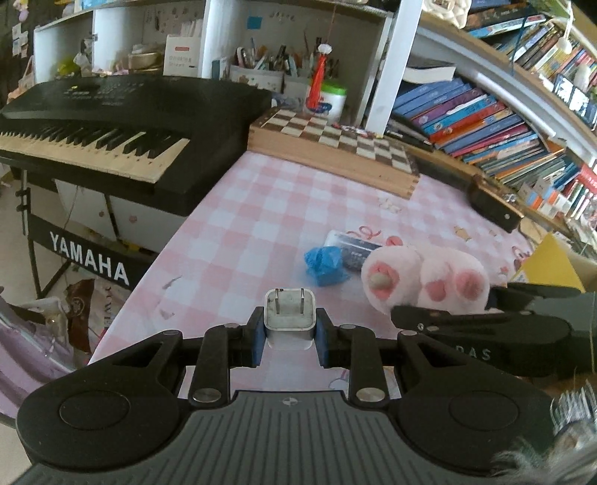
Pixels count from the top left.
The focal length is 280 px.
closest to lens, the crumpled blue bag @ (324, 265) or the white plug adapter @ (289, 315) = The white plug adapter
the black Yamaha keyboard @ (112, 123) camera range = 40.8 centimetres
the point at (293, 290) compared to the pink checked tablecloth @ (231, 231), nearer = The point at (293, 290)
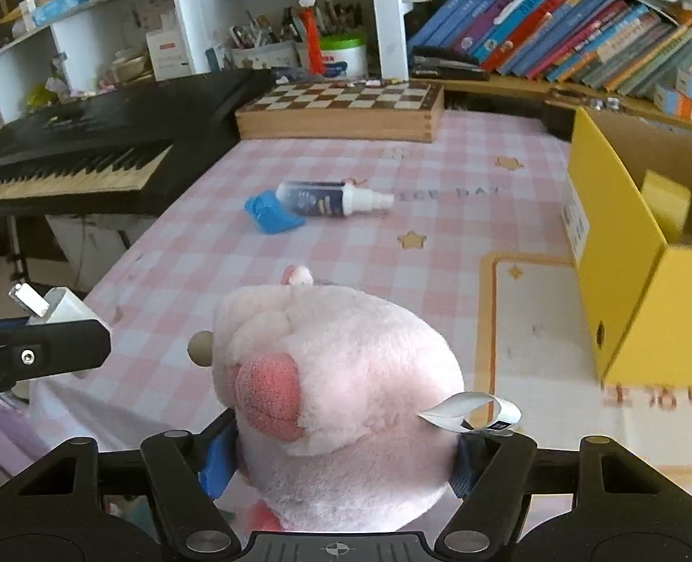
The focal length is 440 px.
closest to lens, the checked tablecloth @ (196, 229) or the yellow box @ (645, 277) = The yellow box
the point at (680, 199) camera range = 27.3 centimetres
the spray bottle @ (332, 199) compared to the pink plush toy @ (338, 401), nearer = The pink plush toy
